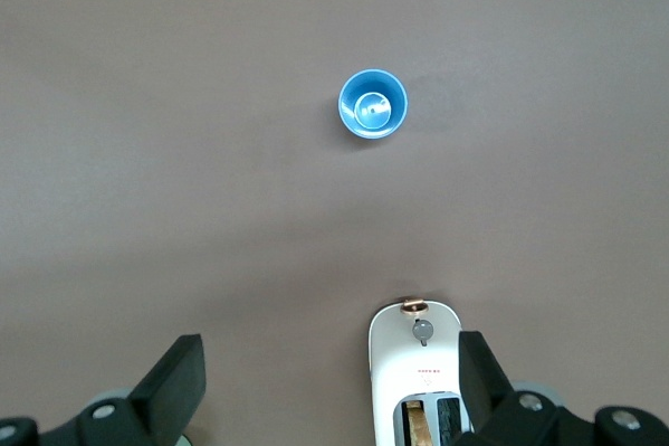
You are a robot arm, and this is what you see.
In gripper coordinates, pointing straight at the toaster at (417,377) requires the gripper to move down.
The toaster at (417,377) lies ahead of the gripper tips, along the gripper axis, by 0.30 meters.
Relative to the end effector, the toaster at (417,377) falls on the right.
